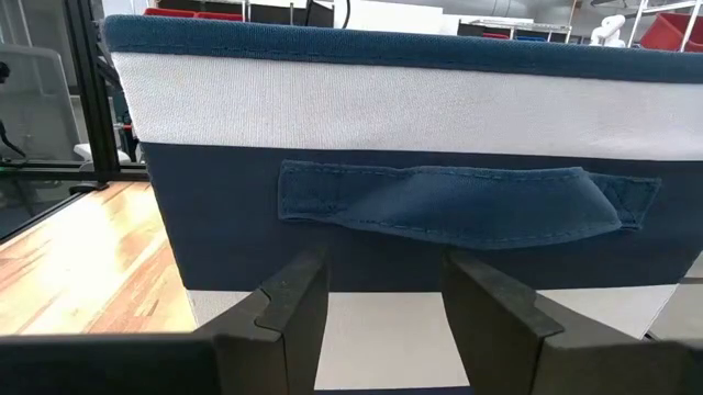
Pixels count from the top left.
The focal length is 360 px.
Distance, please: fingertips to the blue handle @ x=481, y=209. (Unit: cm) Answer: Close to 3.3 centimeters.
